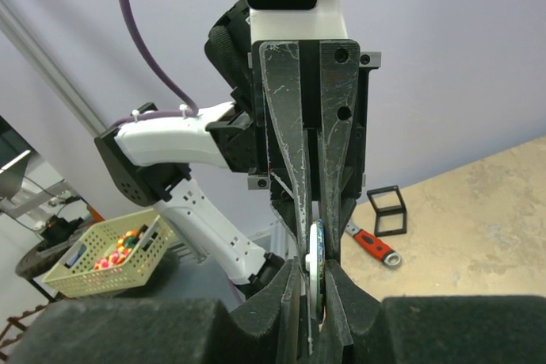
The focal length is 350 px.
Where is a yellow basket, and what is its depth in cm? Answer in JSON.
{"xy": [72, 277], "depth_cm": 84.7}
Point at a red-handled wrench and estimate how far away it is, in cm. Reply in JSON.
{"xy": [379, 250], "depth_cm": 69.5}
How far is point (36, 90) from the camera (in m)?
0.782
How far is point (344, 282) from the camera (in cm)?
10.6
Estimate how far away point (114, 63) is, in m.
0.679
